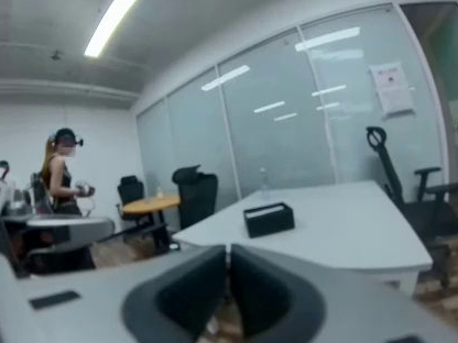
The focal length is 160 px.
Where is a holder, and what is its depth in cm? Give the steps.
Position in the image: (269, 218)
Edge pixels: (245, 224), (293, 214)
Apparent size = sqrt((293 - 245)^2 + (224 - 214)^2) = 49 px
True size ≈ 19.9 cm
Distance from the camera = focal length * true size / apparent size = 160 * 19.9 / 49 = 65.0 cm
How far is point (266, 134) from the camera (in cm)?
172.2
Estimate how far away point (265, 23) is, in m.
1.556
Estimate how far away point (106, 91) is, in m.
2.471
